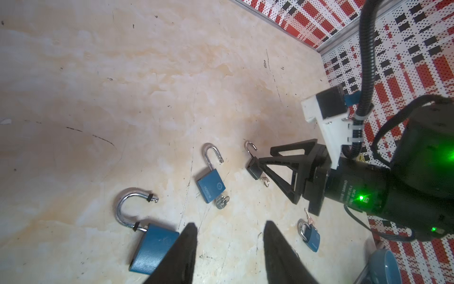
**Question:** Where in the image can you see the larger blue padlock?
**Answer:** x=153, y=245

